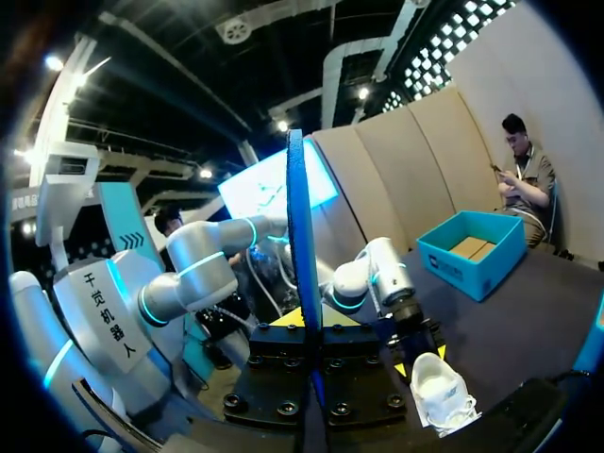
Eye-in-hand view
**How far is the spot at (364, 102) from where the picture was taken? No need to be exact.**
It's 485 cm away.

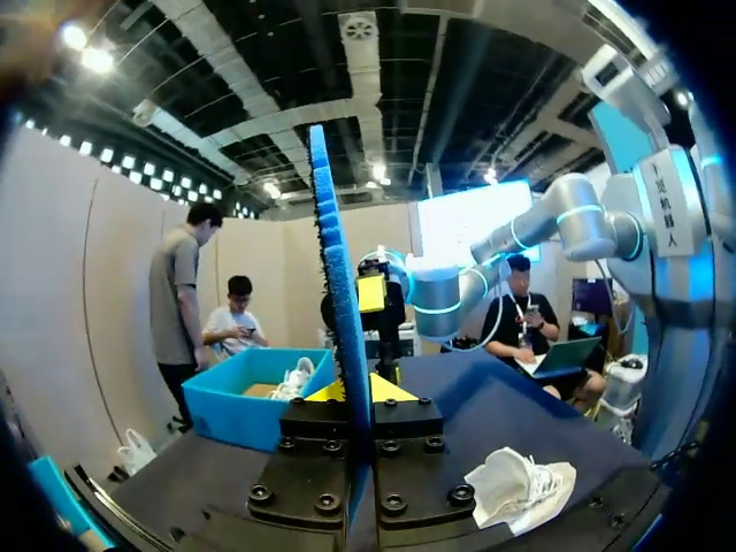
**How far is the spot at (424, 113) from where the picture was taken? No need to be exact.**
It's 412 cm away.

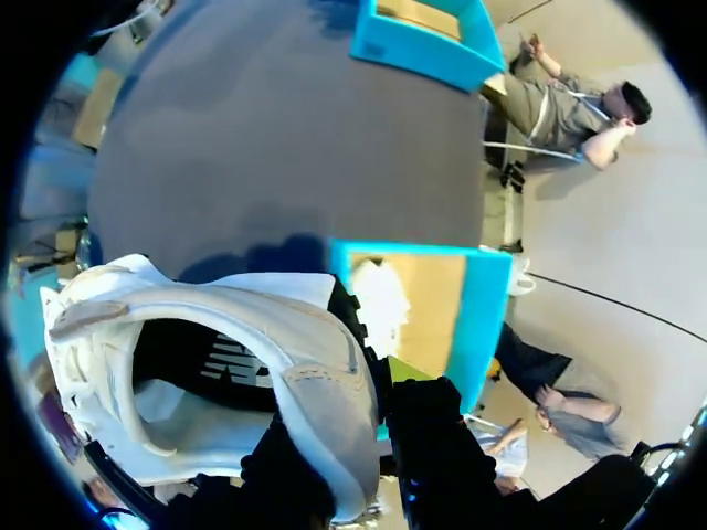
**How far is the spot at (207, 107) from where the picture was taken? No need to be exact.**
It's 28 cm away.

